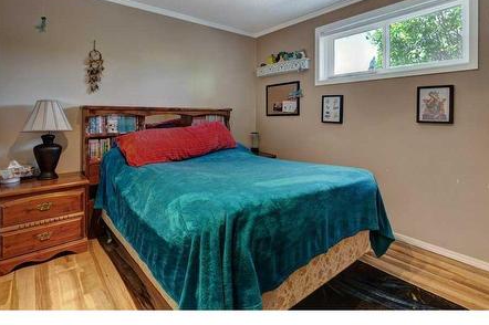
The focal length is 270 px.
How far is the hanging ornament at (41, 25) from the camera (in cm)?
243.2
